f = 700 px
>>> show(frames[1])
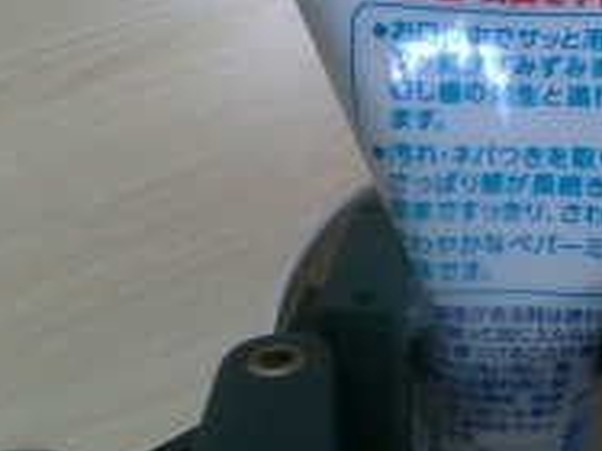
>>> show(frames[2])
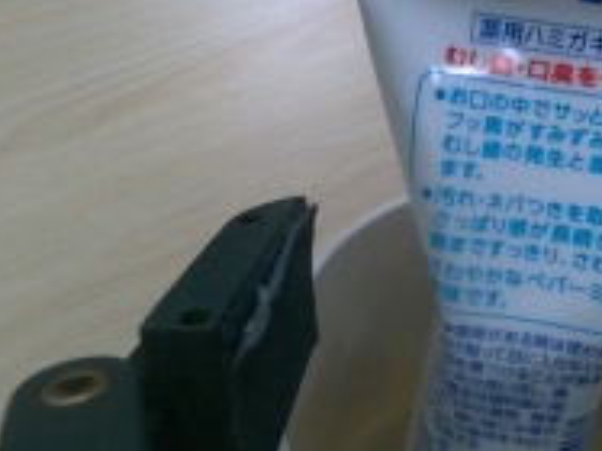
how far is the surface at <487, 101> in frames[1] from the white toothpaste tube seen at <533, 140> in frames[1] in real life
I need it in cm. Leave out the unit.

0.7

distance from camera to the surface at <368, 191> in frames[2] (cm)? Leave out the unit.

25.0

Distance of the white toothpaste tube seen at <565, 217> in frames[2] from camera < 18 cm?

Yes.

